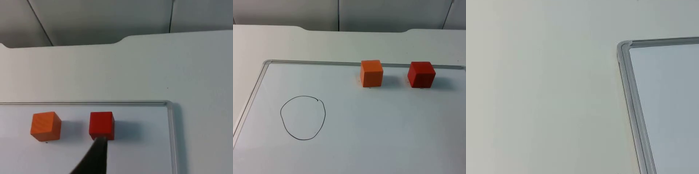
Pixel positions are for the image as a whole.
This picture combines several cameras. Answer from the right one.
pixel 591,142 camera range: 47.2 cm
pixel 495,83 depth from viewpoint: 54.9 cm
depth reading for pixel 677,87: 53.6 cm
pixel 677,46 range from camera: 60.1 cm
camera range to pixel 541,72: 56.5 cm
